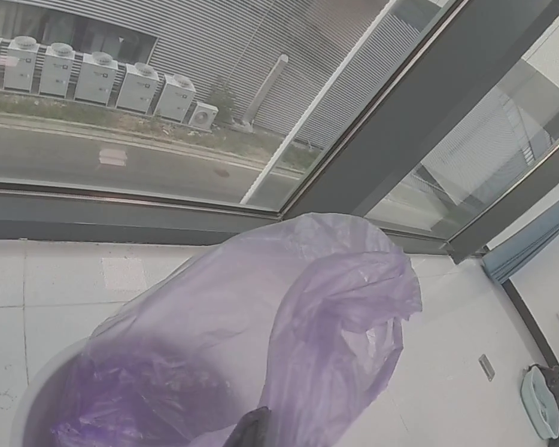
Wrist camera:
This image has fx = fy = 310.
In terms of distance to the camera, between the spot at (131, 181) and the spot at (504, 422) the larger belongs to the spot at (504, 422).
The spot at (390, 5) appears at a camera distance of 514 millimeters.
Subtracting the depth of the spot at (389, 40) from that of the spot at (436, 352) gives 436 millimeters.
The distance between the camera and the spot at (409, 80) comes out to 628 millimeters.
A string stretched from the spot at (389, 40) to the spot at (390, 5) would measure 77 millimeters.
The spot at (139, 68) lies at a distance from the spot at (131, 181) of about 234 millimeters.
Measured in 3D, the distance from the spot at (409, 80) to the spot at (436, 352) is 917 millimeters.
